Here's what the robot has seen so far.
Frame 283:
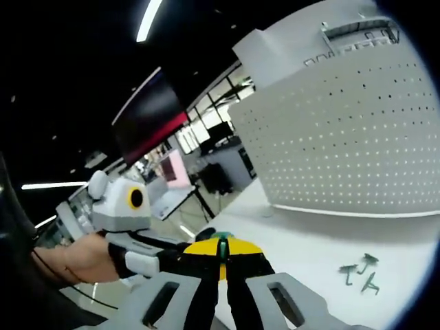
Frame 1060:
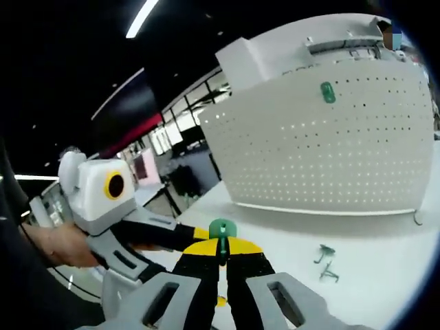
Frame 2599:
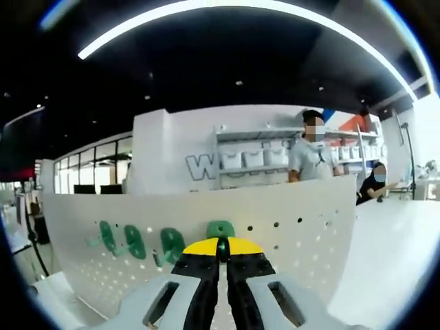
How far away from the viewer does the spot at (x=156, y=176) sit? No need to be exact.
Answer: ~2.4 metres
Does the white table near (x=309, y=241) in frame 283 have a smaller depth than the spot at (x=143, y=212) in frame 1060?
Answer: no
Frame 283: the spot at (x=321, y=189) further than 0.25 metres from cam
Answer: yes
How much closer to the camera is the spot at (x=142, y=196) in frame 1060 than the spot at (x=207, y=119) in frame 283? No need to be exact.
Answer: 4.2 metres
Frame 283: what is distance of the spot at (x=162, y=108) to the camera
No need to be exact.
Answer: ~0.6 metres
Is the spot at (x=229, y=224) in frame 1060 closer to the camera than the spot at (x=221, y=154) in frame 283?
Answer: yes
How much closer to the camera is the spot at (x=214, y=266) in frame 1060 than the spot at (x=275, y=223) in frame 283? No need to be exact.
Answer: 0.4 metres
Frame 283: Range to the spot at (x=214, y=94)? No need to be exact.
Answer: ~4.2 metres
